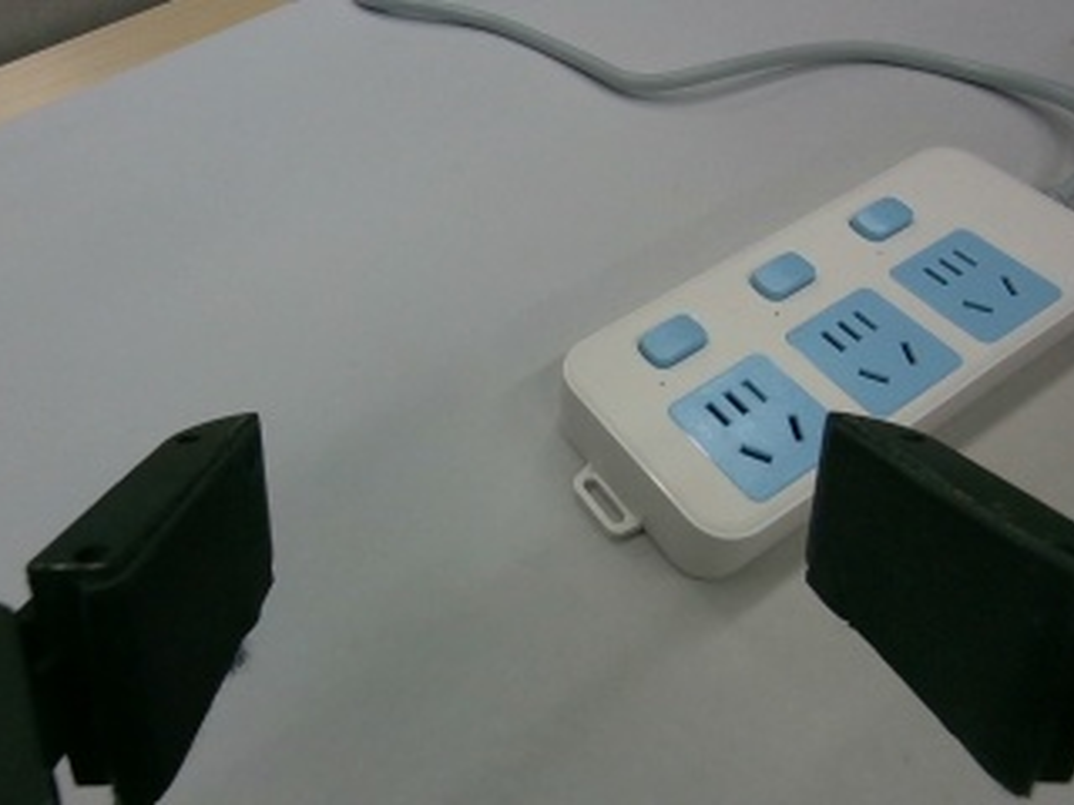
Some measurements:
Quick one: is the socket at 877,353 under 0.6 inches wide? Return a boolean.
=> false
What is the depth value of the light-blue button at 884,216, in inches?
=> approximately 8.8 inches
